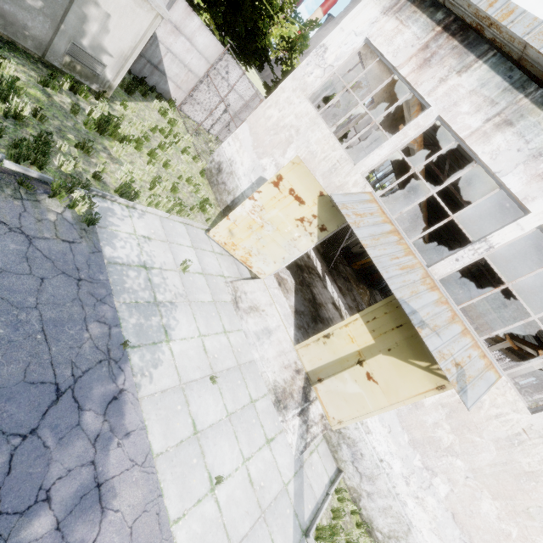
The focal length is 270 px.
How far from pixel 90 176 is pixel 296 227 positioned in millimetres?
5995

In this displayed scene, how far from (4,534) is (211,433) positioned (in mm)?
3241

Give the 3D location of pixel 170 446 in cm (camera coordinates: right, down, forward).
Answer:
(-184, 320, 496)

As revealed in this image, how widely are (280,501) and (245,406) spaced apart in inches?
83.2

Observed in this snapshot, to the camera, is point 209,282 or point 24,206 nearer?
point 24,206

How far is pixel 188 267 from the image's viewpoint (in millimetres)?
7695

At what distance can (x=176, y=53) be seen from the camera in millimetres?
12430

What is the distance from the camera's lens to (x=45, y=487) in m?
3.48

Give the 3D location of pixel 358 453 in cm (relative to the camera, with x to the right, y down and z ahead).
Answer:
(265, 555, 827)

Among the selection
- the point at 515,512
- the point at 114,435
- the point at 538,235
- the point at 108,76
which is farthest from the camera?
the point at 538,235

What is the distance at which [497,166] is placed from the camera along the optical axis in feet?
23.6

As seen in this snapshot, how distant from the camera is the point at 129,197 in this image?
747cm

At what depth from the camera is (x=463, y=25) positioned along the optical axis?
25.9 ft

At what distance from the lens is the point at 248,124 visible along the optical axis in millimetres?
11695

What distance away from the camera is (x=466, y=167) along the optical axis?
14.3m

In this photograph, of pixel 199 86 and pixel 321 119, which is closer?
pixel 321 119

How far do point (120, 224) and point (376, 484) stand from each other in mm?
10218

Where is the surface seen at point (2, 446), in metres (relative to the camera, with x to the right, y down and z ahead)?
(-3.36, 2.18, 3.38)

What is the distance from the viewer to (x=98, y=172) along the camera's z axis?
6.96 m

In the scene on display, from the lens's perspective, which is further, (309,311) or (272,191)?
(309,311)

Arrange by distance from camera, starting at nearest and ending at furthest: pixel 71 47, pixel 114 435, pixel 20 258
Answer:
pixel 114 435
pixel 20 258
pixel 71 47

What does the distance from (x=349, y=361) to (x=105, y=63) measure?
1224 centimetres

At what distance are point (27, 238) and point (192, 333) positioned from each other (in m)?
3.77
